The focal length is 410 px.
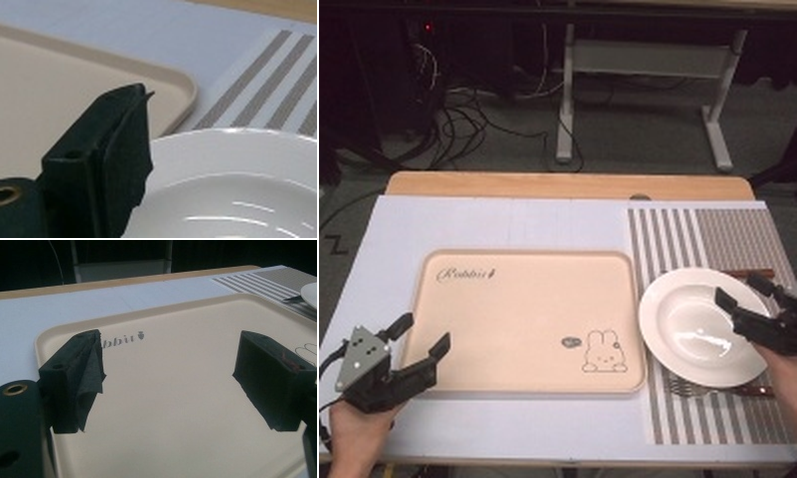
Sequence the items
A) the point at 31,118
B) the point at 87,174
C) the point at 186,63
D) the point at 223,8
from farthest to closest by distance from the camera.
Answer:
the point at 223,8, the point at 186,63, the point at 31,118, the point at 87,174

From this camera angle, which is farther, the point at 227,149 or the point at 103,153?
the point at 227,149

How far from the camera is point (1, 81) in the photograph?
378 millimetres

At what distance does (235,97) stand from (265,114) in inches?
1.24

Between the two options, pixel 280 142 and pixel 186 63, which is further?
pixel 186 63

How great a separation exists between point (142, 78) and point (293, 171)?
175 mm

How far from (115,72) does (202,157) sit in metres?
0.161

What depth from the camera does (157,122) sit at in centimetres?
29.7

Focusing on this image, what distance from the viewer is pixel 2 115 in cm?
33.8

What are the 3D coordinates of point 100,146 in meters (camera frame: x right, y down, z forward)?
(-0.010, 0.005, 0.077)

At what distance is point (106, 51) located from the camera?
14.46 inches

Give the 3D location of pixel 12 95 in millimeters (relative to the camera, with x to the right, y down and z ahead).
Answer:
(-115, -19, 358)

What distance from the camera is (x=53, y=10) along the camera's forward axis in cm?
49.4

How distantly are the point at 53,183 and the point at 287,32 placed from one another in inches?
13.28

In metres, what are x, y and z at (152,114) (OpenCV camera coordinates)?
(-0.003, -0.004, 0.305)

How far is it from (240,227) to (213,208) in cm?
1.7

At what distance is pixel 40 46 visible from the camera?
414 millimetres

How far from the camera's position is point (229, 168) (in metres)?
0.215

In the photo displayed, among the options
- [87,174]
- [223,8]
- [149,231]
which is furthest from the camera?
[223,8]

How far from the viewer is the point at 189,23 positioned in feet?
1.359

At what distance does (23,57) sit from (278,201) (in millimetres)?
291

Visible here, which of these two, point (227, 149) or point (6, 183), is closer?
point (6, 183)

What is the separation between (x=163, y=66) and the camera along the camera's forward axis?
0.333 metres
